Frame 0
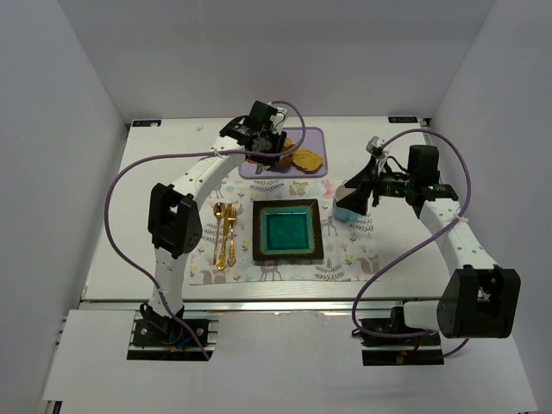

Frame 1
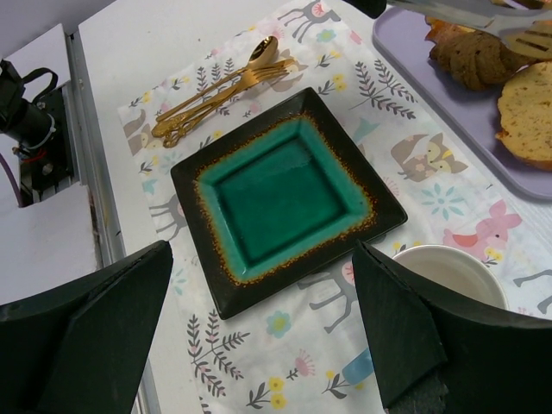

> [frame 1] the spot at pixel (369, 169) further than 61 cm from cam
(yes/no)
No
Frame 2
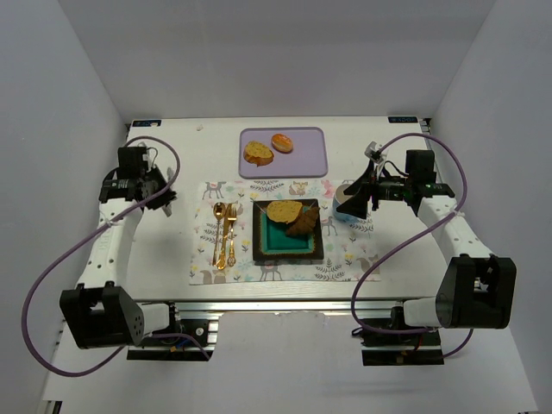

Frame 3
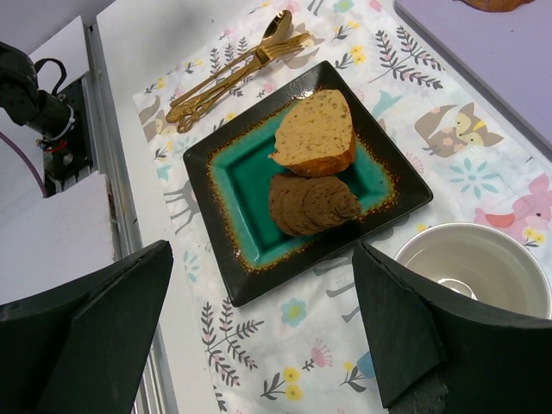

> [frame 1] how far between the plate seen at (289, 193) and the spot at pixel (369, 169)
9 cm
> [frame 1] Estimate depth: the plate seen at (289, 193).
38 cm
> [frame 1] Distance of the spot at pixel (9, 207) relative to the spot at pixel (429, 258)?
61 cm
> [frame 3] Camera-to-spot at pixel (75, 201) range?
50 cm
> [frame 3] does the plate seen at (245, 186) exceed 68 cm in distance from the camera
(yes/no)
No
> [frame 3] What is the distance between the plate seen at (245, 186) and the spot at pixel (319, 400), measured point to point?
22 cm
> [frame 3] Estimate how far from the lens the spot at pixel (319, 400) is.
29 cm
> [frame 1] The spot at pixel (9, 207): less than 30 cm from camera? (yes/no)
No
